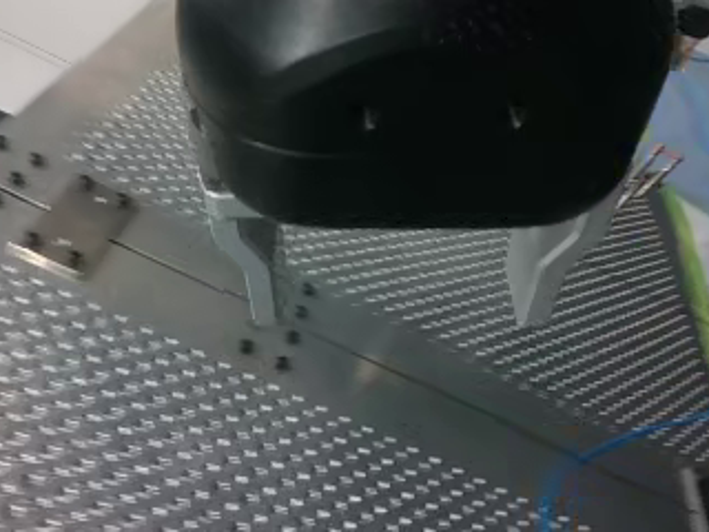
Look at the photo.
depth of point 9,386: 40 centimeters
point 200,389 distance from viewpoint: 46 centimeters
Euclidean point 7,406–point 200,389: 12 centimeters
